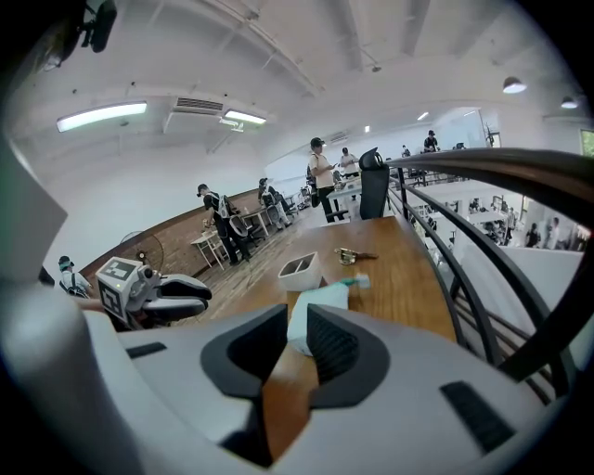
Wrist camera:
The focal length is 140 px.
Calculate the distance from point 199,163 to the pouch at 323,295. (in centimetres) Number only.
409
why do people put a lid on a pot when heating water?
A lid traps heat and steam, so the water boils faster and uses less energy.
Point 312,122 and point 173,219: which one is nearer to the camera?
point 173,219
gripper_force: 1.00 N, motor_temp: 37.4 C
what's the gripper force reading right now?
1.00 N
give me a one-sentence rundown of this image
A gripper's dark-tipped jaws are at a pale blue-green item on a wooden table beside a black railing, with people standing and working in a large white-walled room behind.
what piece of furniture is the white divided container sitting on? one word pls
Table
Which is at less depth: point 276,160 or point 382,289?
point 382,289
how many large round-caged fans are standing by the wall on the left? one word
One
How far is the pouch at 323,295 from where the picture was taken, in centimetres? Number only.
32
